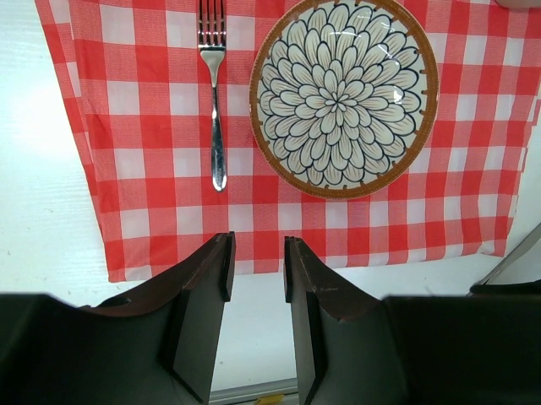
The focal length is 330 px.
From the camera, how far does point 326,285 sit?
3.48 inches

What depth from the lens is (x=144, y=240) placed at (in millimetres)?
359

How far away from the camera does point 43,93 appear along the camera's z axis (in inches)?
12.20

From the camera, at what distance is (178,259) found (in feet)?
1.206

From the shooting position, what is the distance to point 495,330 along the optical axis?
0.104ft

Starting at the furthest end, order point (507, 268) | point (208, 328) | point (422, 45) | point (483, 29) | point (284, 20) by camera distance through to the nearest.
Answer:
point (507, 268), point (483, 29), point (422, 45), point (284, 20), point (208, 328)

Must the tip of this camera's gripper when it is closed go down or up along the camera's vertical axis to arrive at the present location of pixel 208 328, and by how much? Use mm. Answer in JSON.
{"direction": "down", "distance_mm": 24}

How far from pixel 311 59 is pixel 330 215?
17.4cm

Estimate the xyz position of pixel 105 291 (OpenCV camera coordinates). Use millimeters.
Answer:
(-189, 98, 377)

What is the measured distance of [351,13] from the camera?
32.8cm

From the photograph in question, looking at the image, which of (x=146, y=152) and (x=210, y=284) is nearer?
(x=210, y=284)

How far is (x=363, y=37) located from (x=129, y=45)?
233 millimetres

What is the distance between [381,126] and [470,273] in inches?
10.84

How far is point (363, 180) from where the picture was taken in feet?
1.227

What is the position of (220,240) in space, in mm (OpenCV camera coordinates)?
(-21, 14, 137)

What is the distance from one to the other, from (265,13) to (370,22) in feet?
0.354

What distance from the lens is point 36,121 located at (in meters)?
0.315

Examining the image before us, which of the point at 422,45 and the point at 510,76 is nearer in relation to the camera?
the point at 422,45

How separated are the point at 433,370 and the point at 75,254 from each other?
1.316ft

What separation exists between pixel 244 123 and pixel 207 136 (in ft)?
0.135

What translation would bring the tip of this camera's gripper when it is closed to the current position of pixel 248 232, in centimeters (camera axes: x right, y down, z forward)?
(-1.9, 1.4, 23.1)

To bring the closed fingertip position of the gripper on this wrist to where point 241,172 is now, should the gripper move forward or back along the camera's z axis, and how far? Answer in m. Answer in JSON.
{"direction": "forward", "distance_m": 0.216}

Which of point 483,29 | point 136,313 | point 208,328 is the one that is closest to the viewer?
point 136,313

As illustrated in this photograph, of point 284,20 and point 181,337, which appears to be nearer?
point 181,337

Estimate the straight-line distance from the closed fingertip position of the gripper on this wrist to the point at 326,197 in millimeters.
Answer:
220

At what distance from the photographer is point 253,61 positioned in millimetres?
334

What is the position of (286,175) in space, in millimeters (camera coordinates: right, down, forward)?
(16, -31, 343)
